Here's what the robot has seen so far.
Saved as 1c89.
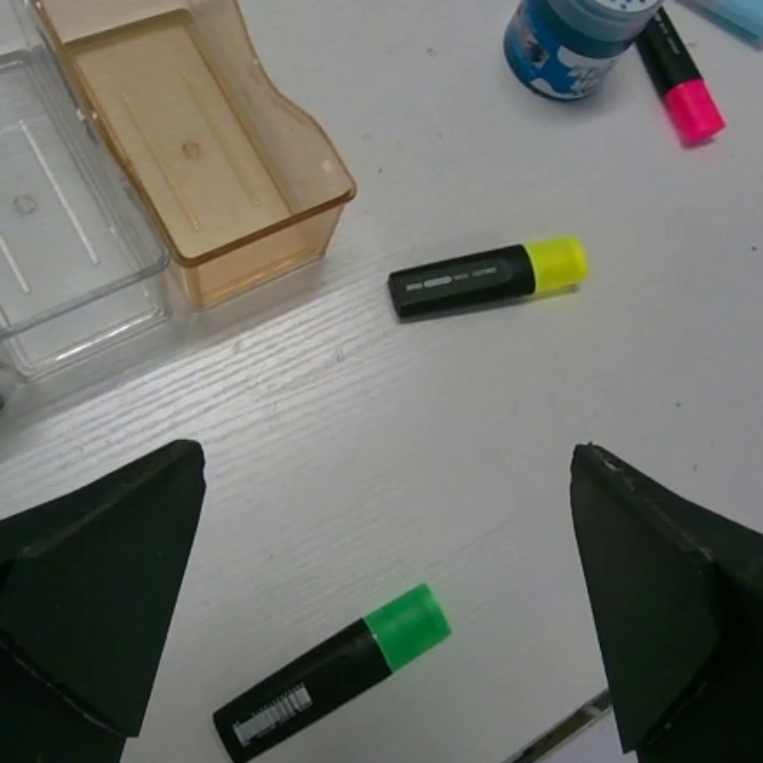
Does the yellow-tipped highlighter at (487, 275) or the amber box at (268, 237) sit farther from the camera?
yellow-tipped highlighter
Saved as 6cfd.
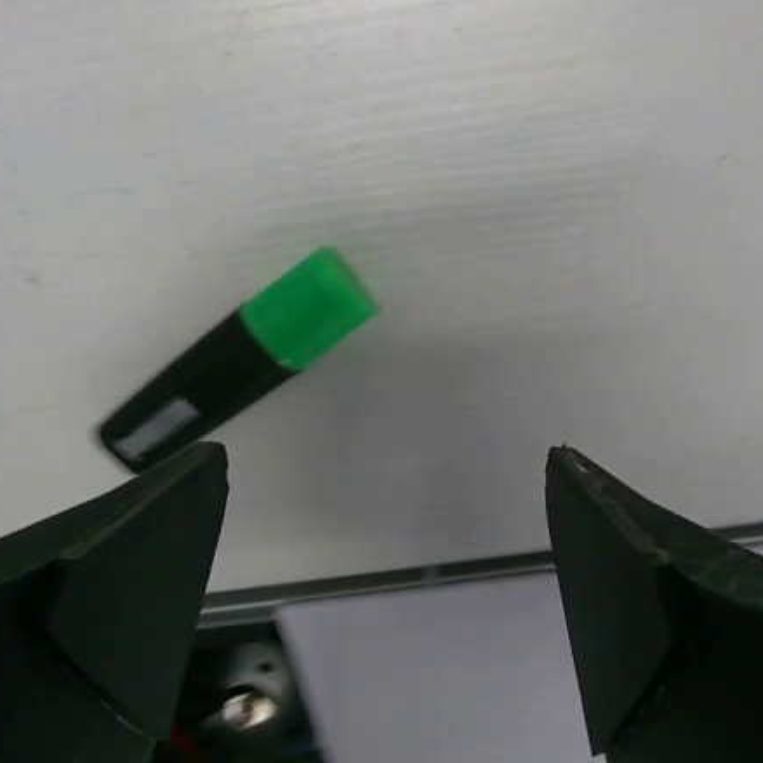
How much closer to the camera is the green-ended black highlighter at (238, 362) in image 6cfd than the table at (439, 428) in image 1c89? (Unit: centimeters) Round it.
12
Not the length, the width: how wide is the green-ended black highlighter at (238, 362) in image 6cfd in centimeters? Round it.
3
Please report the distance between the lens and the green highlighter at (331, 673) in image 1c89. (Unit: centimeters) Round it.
29
